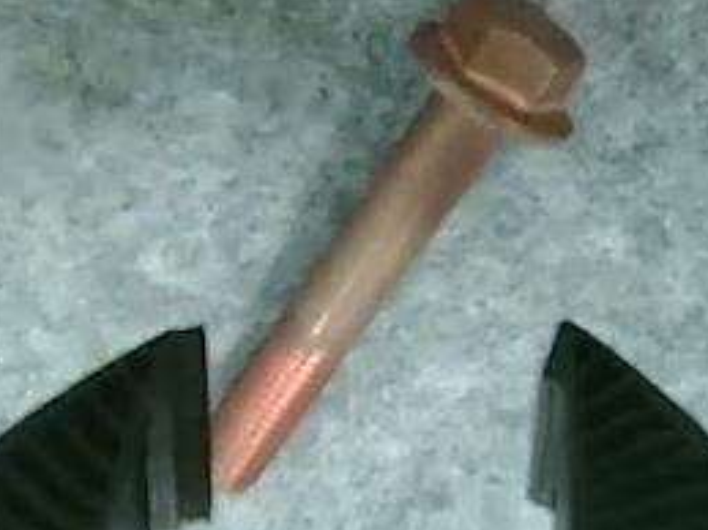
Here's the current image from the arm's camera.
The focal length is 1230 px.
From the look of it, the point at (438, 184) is 14.9 centimetres from the camera.
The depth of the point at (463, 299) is 16.0 centimetres.
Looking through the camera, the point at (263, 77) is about 14.8 centimetres away.
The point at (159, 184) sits 15.5 centimetres from the camera.
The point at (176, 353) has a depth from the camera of 12.5 centimetres.
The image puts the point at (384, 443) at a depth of 17.1 centimetres.
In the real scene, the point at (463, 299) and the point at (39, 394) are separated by 6.0 centimetres, point to point.
